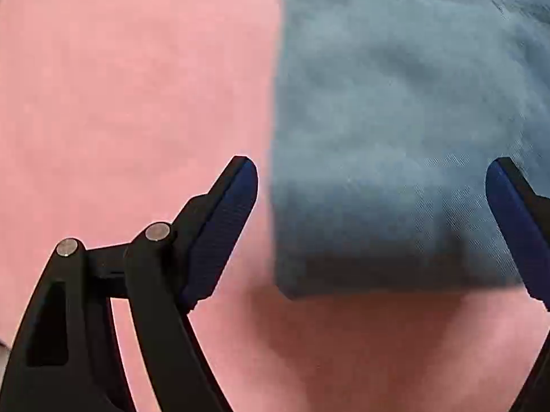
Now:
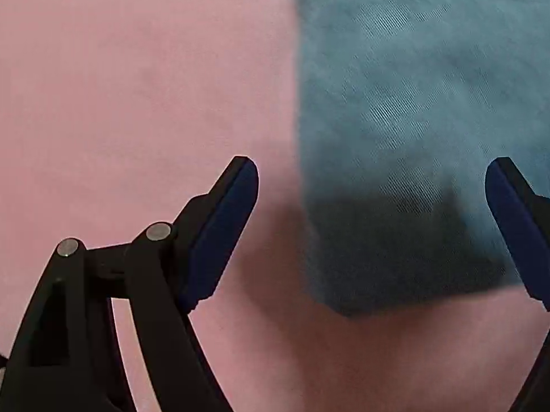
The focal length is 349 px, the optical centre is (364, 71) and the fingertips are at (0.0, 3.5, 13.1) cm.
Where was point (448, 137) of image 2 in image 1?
[407, 137]
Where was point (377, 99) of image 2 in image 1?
[347, 98]
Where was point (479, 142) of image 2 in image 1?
[435, 142]
